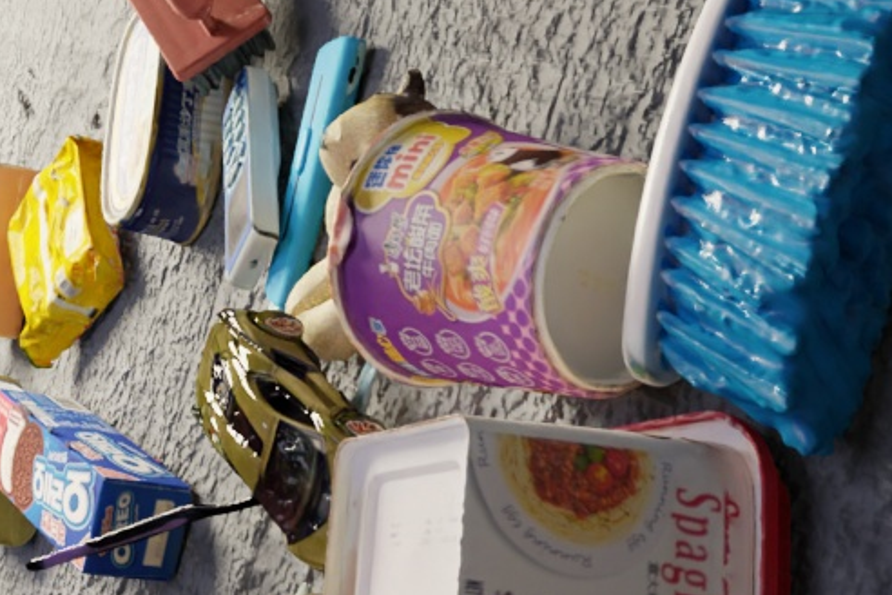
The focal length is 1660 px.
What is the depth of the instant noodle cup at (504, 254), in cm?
61.2
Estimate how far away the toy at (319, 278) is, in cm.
75.6
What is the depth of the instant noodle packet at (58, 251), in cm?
110.6
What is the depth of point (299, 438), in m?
0.719
